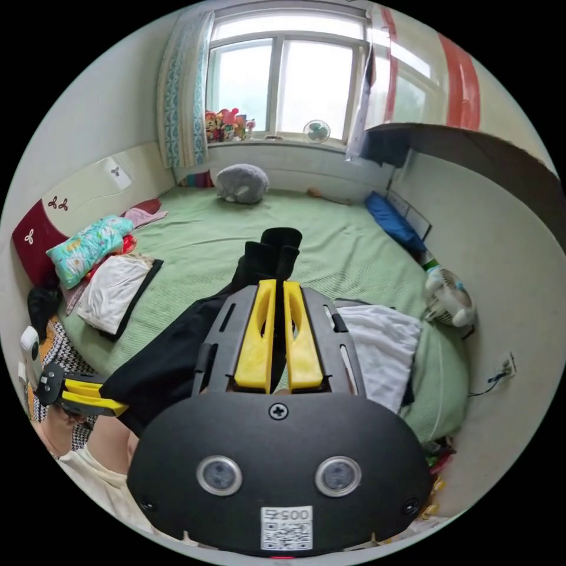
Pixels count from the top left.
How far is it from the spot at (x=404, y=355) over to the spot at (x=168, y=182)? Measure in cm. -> 214.6 centimetres
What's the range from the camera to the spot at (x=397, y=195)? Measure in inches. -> 42.9 inches
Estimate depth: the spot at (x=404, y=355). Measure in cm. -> 31.4 centimetres
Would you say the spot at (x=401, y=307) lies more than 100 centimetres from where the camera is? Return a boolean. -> False
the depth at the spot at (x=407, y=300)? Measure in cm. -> 54.5 centimetres
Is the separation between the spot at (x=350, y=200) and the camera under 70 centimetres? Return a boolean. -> False
